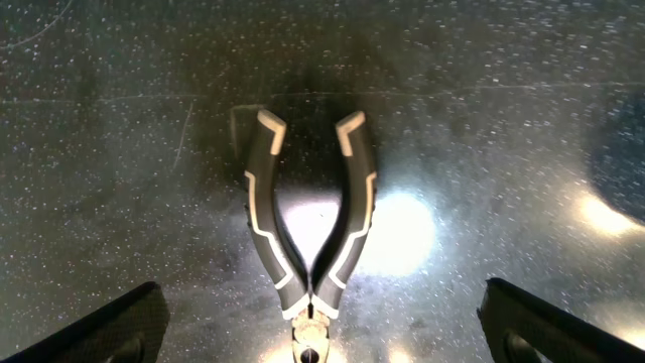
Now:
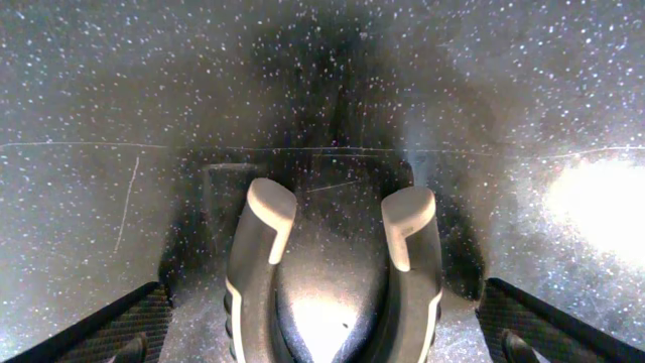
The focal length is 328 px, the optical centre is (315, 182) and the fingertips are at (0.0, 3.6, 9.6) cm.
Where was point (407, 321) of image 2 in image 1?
[355, 191]
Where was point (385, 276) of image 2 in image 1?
[342, 175]
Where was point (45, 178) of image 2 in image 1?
[136, 119]
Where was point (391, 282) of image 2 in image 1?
[345, 172]
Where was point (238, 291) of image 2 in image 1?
[253, 175]
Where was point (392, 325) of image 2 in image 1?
[347, 199]
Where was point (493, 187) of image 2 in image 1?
[403, 114]
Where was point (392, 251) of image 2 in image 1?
[341, 145]
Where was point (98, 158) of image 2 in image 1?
[168, 105]
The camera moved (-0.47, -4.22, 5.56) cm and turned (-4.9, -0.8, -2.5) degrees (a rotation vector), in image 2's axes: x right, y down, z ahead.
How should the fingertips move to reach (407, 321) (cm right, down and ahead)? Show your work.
Match in image 1: (355, 191)
Lens distortion: small
Corrected for the turn = (355, 191) rotated by (4.9, 0.8, 2.5) degrees = (360, 165)
Shift in y = 165 - 321 = -156 px
Pixels from centre = 165 - 182 = -17 px
Depth = (focal length · move down - pixels from centre · move ahead) / shift = (328 · (-4.22) - (-17) · 5.56) / (-156) = (-1384.16 - (-94.52)) / (-156) = -1289.64 / (-156) = 8.3 cm
Right of the camera = (x - centre x) · depth / focal length = (407 - 315) · 8.3 / 328 = 2.3 cm
Down from the camera = (y - centre y) · depth / focal length = (321 - 182) · 8.3 / 328 = 3.5 cm
From the fingertips = (right, down, depth) - fingertips = (2.3, 3.5, 8.3) - (0.0, 3.6, 9.6) = (2.3, -0.1, -1.3) cm
Between the fingers? maybe
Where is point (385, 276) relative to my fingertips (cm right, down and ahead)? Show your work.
Match in image 1: (342, 175)
Lens distortion: small
Corrected for the turn = (342, 175) rotated by (4.9, 0.8, 2.5) degrees = (348, 148)
Shift in y = 148 - 276 = -128 px
Pixels from centre = 148 - 182 = -34 px
Depth = (focal length · move down - pixels from centre · move ahead) / shift = (328 · (-4.22) - (-34) · 5.56) / (-128) = (-1384.16 - (-189.04)) / (-128) = -1195.12 / (-128) = 9.3 cm
Right of the camera = (x - centre x) · depth / focal length = (385 - 315) · 9.3 / 328 = 2.0 cm
Down from the camera = (y - centre y) · depth / focal length = (276 - 182) · 9.3 / 328 = 2.7 cm
From the fingertips = (right, down, depth) - fingertips = (2.0, 2.7, 9.3) - (0.0, 3.6, 9.6) = (2.0, -0.9, -0.3) cm
Between the fingers? yes
